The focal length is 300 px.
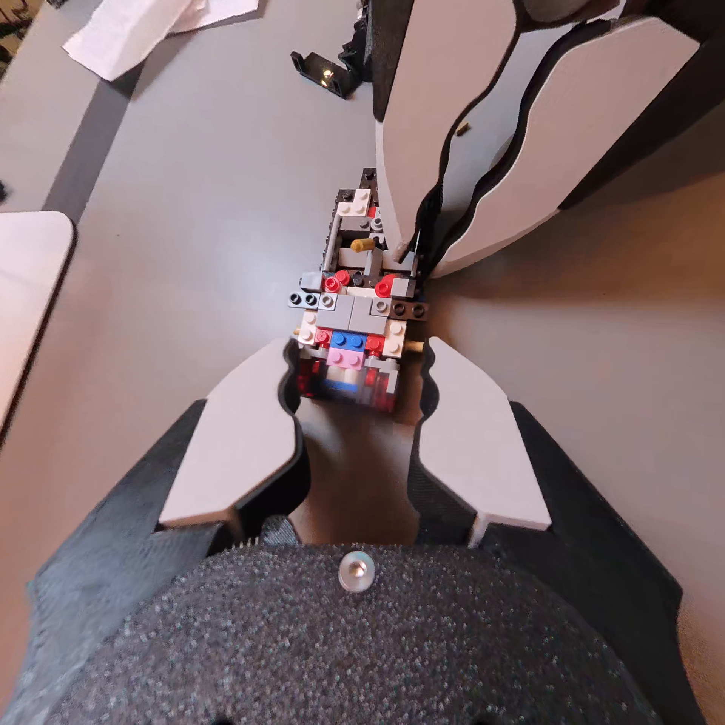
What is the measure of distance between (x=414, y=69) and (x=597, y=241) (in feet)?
0.365

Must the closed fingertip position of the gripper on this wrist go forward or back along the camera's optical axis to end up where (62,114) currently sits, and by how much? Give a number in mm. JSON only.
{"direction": "forward", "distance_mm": 124}

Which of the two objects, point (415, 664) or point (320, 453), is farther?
point (320, 453)

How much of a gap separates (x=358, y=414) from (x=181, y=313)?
0.129 meters

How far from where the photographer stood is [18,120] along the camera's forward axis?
282 mm

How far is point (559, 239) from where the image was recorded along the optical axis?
0.471ft

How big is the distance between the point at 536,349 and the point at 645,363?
0.040m

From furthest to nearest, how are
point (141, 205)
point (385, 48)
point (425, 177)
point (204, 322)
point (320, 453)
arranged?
point (141, 205) > point (204, 322) > point (320, 453) > point (425, 177) > point (385, 48)

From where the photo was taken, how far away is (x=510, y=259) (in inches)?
5.79

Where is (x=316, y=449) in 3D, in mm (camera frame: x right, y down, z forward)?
(-22, 43, 148)

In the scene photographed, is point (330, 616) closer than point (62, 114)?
Yes

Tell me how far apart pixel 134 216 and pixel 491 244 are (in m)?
0.241

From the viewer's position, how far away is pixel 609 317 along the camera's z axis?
13.1cm

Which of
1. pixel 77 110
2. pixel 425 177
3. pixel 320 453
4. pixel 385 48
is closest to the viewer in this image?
pixel 385 48

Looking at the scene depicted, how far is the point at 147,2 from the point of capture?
258mm

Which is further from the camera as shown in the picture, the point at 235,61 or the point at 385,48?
the point at 235,61

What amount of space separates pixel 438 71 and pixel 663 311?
0.419 feet

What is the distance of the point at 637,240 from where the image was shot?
5.33 inches

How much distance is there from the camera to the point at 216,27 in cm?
24.3

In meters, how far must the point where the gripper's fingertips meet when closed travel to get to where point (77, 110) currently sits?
0.344

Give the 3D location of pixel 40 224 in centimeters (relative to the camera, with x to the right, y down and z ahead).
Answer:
(-24.6, -10.6, 23.3)

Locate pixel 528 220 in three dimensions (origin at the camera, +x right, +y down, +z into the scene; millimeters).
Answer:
(58, -50, 107)

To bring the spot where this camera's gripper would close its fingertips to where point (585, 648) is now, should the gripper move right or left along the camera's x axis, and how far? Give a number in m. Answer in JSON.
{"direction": "right", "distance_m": 0.032}

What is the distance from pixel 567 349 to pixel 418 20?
12.4 cm

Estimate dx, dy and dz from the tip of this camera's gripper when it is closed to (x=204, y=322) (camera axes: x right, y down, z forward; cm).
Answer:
(-9.3, -1.4, 3.8)

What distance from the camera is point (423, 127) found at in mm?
94

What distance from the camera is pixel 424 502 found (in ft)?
0.239
